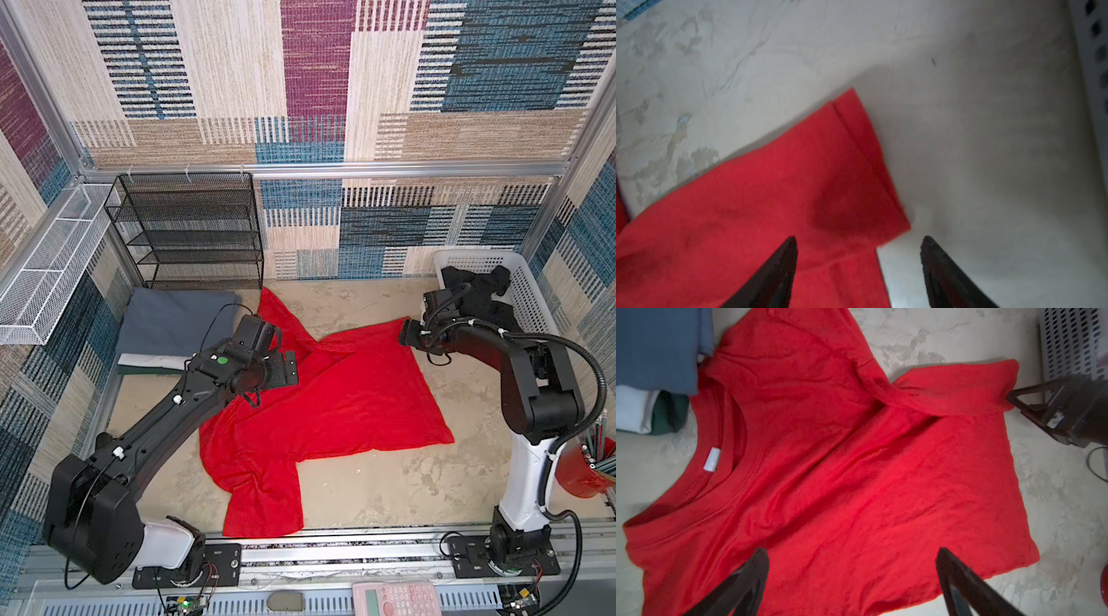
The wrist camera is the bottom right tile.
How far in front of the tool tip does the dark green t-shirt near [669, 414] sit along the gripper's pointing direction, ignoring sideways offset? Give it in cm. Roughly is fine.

around 13 cm

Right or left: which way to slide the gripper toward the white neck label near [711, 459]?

left

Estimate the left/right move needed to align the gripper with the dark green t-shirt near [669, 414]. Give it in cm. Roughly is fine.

20 cm to the left

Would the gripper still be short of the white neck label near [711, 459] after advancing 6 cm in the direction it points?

yes

